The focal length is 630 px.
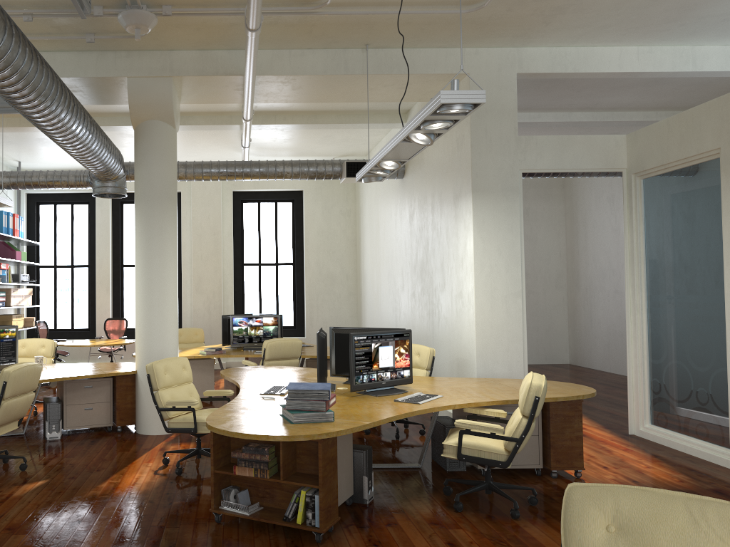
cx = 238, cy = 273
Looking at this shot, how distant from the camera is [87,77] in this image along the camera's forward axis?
7.23 metres

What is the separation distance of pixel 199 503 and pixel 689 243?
545cm

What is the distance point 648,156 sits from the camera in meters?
6.84

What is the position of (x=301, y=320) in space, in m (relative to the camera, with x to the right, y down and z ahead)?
(1.41, 1.05, 14.24)

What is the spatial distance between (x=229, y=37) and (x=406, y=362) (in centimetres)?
392

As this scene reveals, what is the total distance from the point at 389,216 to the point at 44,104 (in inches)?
272

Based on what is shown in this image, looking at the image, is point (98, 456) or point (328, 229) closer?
point (98, 456)

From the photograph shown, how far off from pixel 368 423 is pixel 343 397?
3.51 ft

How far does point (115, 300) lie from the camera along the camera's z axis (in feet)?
46.7

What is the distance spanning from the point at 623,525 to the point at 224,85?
6.50 metres

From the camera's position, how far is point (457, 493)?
203 inches

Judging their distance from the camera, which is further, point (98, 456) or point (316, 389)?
point (98, 456)

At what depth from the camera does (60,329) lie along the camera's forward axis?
1434 centimetres

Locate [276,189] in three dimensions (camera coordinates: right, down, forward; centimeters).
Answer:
(86, -189, 1415)

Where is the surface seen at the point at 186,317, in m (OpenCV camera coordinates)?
(-1.16, 0.97, 14.04)

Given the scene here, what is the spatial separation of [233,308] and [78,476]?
334 inches

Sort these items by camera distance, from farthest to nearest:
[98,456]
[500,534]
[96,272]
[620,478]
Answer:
[96,272] > [98,456] > [620,478] > [500,534]

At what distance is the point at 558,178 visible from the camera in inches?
558

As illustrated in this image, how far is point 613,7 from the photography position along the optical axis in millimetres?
6258

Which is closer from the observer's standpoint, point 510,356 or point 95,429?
point 510,356

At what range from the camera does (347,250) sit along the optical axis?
14.1 meters

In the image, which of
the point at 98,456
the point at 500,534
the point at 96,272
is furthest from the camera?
the point at 96,272

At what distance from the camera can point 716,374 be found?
601cm
